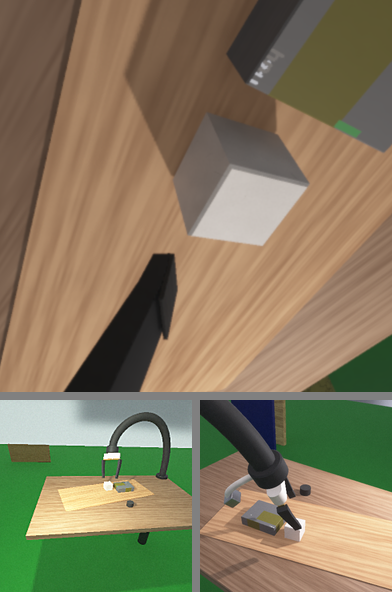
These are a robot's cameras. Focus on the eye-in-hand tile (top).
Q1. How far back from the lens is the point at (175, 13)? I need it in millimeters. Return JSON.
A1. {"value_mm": 155}

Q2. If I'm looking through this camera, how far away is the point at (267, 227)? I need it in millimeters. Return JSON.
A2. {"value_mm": 190}

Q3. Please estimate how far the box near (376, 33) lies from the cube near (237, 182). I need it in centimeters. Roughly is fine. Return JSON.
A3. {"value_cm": 8}

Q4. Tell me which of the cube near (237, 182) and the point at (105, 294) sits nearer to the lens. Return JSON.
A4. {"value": "cube near (237, 182)"}

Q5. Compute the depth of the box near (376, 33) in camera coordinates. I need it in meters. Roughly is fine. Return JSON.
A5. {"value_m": 0.15}

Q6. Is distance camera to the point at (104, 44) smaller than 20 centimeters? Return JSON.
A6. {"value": true}

